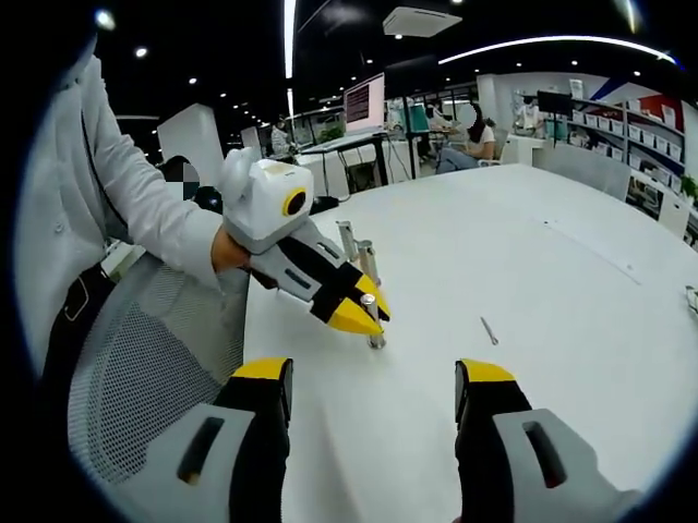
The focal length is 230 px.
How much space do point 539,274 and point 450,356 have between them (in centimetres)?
19.6

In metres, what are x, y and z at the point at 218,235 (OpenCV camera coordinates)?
(-0.138, -0.026, 0.188)

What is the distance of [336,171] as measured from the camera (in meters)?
1.965

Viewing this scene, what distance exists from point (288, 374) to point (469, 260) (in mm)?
303

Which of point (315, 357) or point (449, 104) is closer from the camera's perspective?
point (315, 357)

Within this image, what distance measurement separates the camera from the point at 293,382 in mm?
201

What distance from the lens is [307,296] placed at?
18.4 centimetres

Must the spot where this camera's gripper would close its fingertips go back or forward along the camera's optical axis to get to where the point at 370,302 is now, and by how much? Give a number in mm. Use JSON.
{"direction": "forward", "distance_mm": 72}

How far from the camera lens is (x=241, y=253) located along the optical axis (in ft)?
0.615

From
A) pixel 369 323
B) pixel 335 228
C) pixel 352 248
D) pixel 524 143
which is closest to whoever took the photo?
pixel 369 323

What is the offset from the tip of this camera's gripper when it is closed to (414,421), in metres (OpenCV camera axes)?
(0.038, 0.067, 0.027)

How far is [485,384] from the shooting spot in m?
0.077

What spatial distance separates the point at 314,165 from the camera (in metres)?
1.927

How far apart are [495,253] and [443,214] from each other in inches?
7.23

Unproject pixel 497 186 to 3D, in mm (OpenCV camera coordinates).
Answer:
(416, -237, 598)

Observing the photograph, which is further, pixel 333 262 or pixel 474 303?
pixel 474 303

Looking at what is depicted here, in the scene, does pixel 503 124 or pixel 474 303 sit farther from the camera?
pixel 503 124

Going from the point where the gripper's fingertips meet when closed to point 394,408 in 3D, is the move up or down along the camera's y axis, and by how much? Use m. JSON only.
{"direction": "down", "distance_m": 0.061}

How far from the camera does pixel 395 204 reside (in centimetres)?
57.1

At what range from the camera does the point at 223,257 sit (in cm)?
19.1

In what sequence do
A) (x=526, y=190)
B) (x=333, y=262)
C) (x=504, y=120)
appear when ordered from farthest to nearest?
(x=504, y=120) > (x=526, y=190) > (x=333, y=262)

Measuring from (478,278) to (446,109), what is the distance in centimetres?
587.3

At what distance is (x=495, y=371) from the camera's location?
8.4cm

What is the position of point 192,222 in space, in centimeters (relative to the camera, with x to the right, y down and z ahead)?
(-17.1, -4.1, 18.2)

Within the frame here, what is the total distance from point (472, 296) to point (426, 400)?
0.473 feet

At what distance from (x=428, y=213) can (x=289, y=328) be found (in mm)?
379

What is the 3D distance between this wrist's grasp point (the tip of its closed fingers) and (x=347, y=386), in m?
0.088
